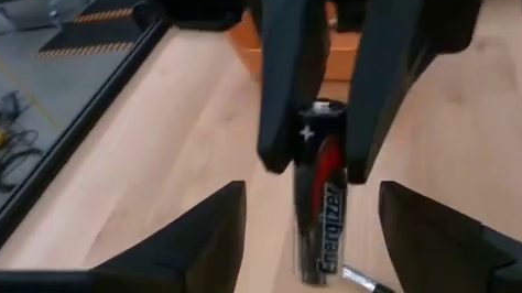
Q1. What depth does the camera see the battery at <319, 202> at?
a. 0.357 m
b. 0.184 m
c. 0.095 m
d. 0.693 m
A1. c

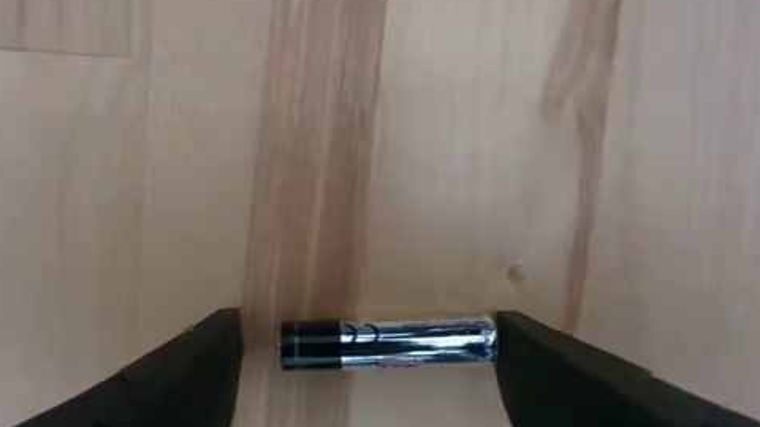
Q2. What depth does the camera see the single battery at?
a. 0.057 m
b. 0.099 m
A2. b

